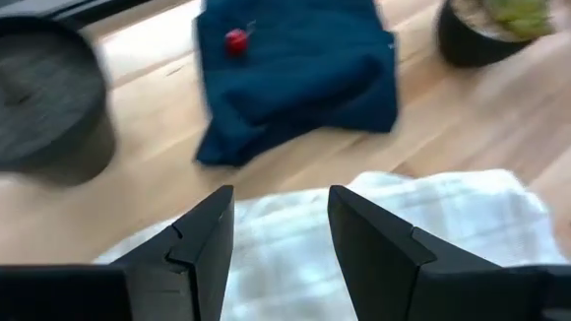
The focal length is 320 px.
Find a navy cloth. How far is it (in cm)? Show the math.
Pixel: (311, 79)
Opposite edges: (203, 77), (395, 77)
Size in the image = 395 − 203 = 192 px
True size ≈ 19.5 cm
Depth = focal length × true size / size in the image = 320 × 19.5 / 192 = 32.5 cm
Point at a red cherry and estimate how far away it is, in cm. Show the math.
Pixel: (237, 35)
Opposite edges: (236, 29), (236, 54)
Size in the image = 54 − 29 = 25 px
True size ≈ 2.7 cm
Depth = focal length × true size / size in the image = 320 × 2.7 / 25 = 34.6 cm
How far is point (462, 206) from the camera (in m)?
0.263
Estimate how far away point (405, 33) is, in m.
0.387
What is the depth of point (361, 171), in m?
0.303
